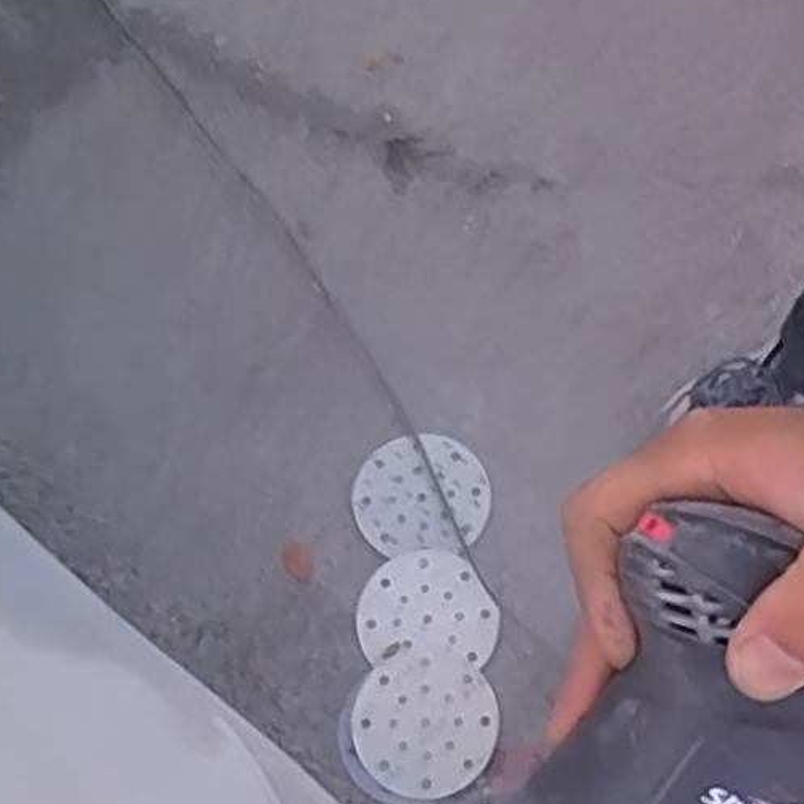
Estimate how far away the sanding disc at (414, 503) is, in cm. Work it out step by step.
Edges: (350, 495), (493, 495)
True size ≈ 15.4 cm
Size in the image = 493 - 350 = 143 px
Focal length ≈ 1040 px
Distance from the camera = focal length × true size / size in the image = 1040 × 15.4 / 143 = 112.0 cm
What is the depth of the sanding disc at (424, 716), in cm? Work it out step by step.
Edges: (420, 648), (420, 803)
True size ≈ 15.5 cm
Size in the image = 803 - 648 = 155 px
Distance from the camera = focal length × true size / size in the image = 1040 × 15.5 / 155 = 104.0 cm
